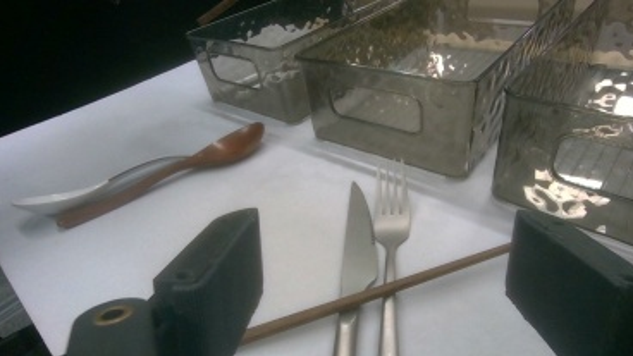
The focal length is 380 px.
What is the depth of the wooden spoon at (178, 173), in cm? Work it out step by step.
Real size ≈ 17.4 cm
Opposite edges: (64, 227), (262, 134)
Apparent size = √((262 - 64)² + (227 - 134)²) = 219 px
Depth = focal length · real size / apparent size = 380 · 17.4 / 219 = 30.2 cm
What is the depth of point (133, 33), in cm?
62.8
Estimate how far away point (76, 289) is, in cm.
24.3
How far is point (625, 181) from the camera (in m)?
0.252
